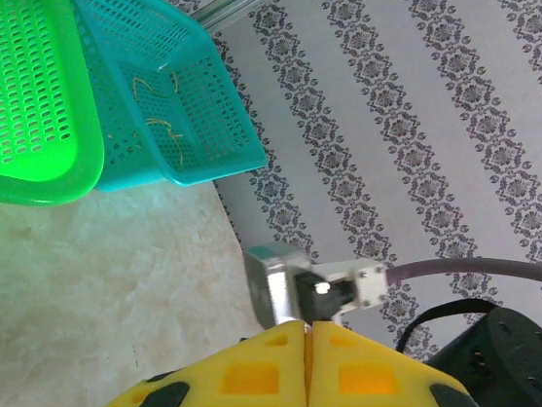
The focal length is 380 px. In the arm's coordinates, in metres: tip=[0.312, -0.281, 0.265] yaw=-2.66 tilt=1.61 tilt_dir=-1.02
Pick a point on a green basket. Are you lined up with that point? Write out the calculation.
Green basket: pixel (51, 135)
Going straight down, the gripper lands: left of the picture
Gap right in the picture ≈ -0.096 m (measured in the arm's xy plane; from this camera angle, the point appears right of the landing spot)
Gap up in the picture ≈ 0.208 m
Picture right, in the arm's axes = (cos(yaw), sin(yaw)) = (cos(-2.66), sin(-2.66)) = (-0.886, -0.463)
Picture up, in the arm's axes = (-sin(yaw), cos(yaw)) = (0.463, -0.886)
Move = gap right · picture right + gap up · picture up = -0.096 · (-0.886, -0.463) + 0.208 · (0.463, -0.886) = (0.181, -0.140) m
Target = tip + move = (0.312, -0.281) + (0.181, -0.140) = (0.493, -0.421) m
Distance to move = √(0.181² + (-0.140)²) = 0.229 m
Lined up (within 0.02 m)? 0.229 ≥ 0.02, so no
